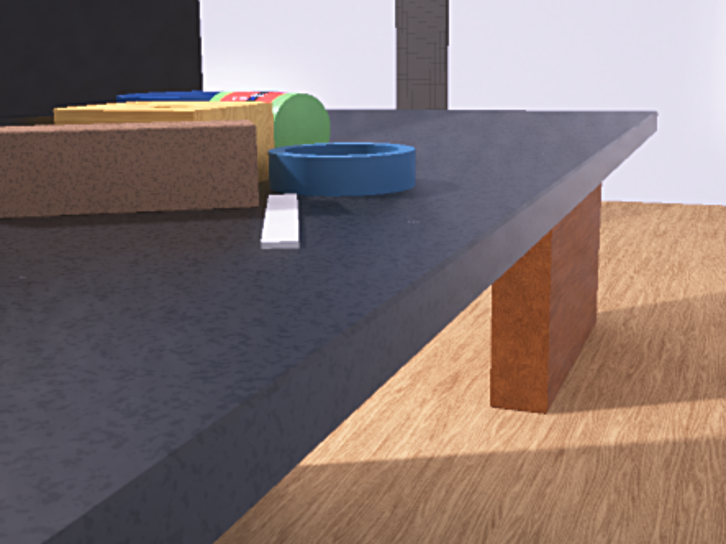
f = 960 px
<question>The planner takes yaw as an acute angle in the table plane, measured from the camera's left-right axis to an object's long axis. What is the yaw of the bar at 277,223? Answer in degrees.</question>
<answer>86</answer>
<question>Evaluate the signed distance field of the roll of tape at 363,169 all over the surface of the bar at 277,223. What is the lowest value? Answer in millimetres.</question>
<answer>17</answer>
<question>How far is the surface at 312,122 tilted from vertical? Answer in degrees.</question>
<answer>0</answer>
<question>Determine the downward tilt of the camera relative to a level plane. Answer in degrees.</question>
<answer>13</answer>
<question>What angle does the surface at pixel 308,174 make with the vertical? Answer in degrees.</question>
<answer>0</answer>
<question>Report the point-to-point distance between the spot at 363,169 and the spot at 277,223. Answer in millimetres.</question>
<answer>124</answer>
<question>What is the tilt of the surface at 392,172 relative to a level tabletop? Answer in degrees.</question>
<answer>90</answer>
